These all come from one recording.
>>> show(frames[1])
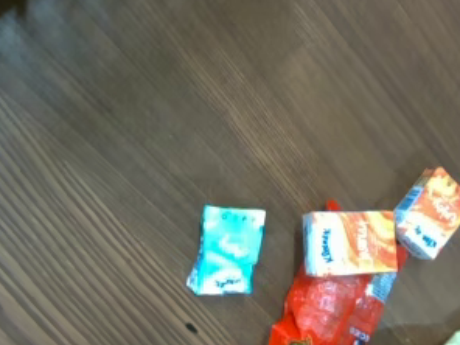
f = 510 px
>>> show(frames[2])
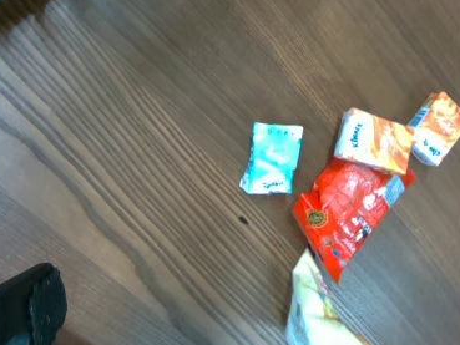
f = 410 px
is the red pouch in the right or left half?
right

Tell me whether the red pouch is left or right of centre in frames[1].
right

